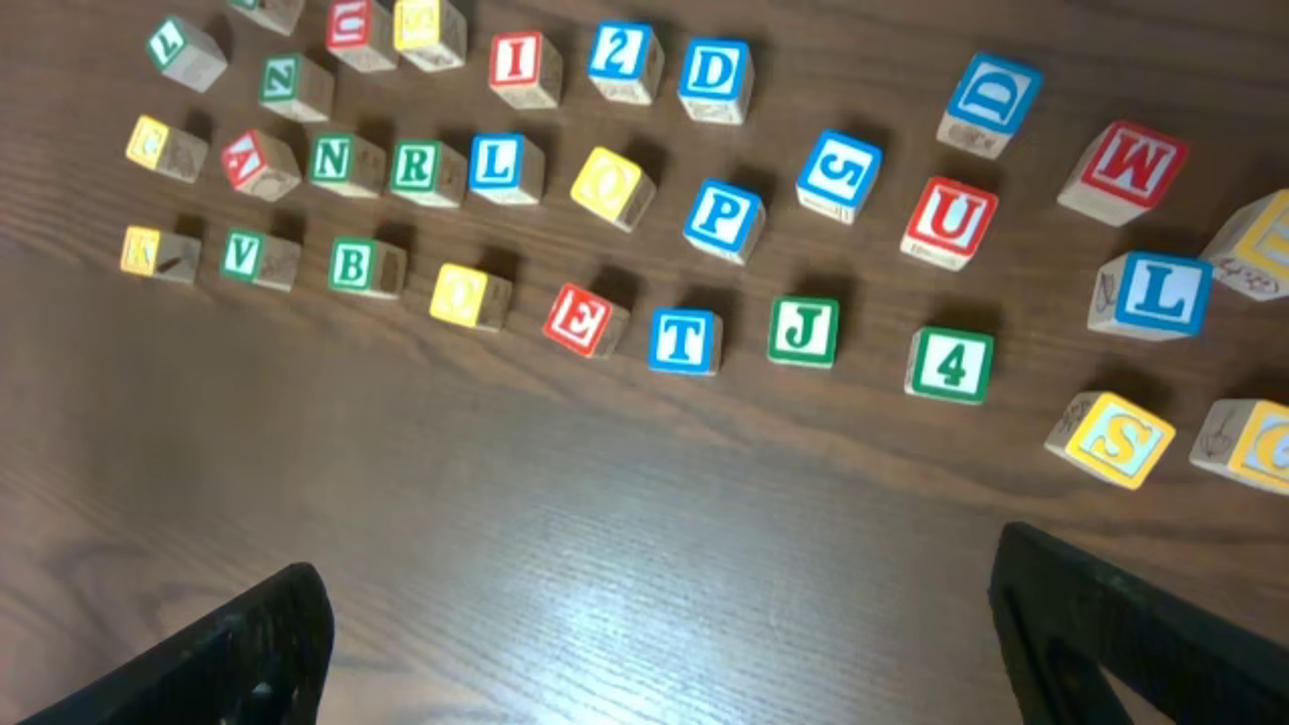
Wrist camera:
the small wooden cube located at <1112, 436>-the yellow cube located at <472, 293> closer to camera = the small wooden cube
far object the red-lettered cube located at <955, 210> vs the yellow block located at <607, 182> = the yellow block
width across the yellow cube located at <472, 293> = 4 centimetres
